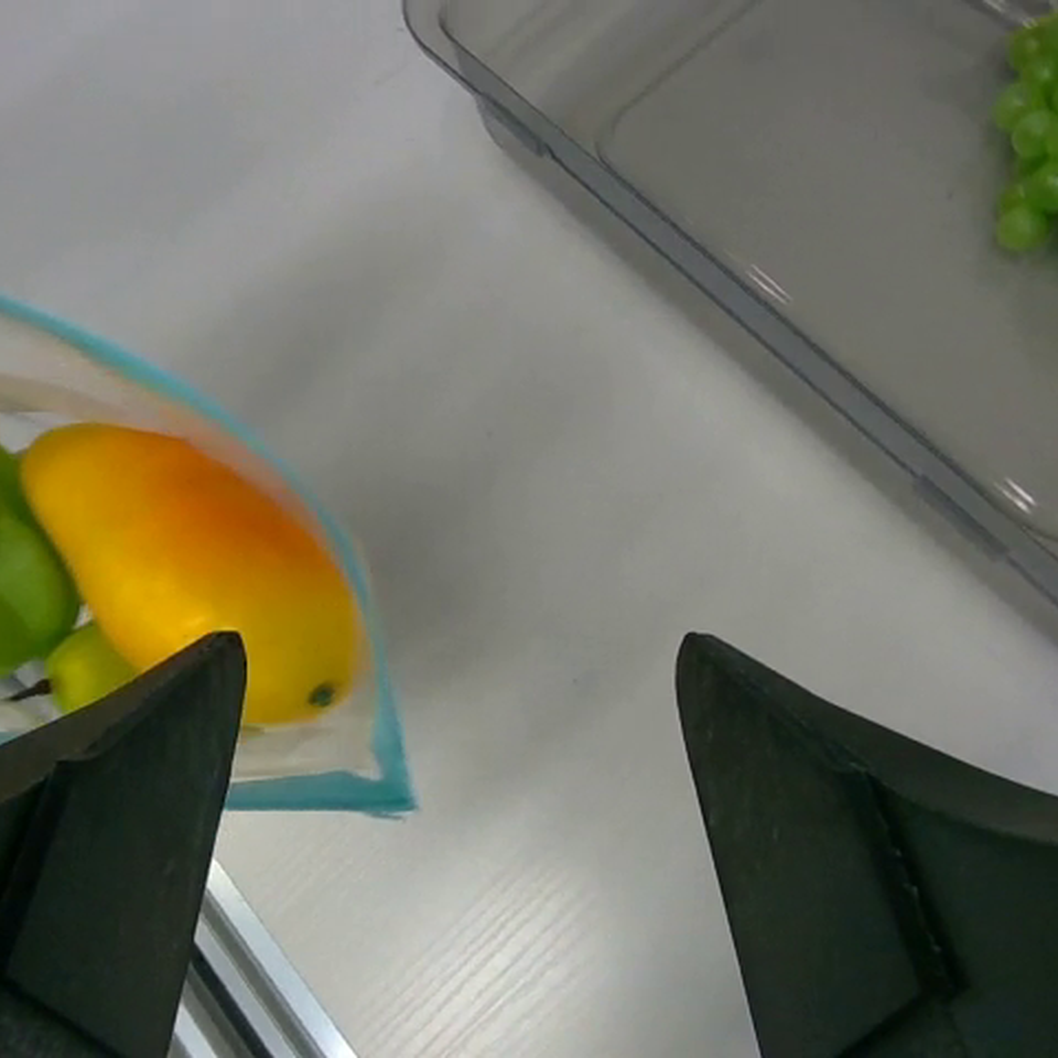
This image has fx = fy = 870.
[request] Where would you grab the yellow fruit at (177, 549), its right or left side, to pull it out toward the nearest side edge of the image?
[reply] Left
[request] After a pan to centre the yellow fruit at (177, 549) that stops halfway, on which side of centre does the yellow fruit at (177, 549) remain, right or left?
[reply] Left
